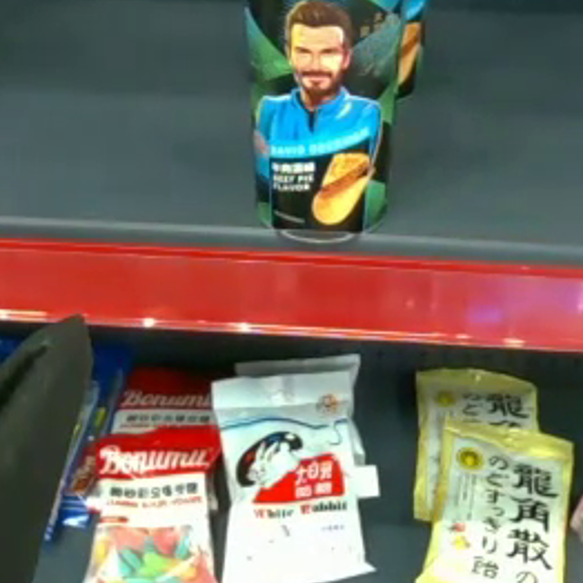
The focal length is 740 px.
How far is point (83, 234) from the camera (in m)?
0.357
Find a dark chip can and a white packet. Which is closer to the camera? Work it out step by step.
Dark chip can: at (325, 10), depth ≈ 27.0 cm
White packet: at (281, 412), depth ≈ 74.9 cm
Depths: 27.0 < 74.9
Answer: dark chip can
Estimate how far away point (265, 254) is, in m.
0.349
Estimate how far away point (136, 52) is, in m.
0.504
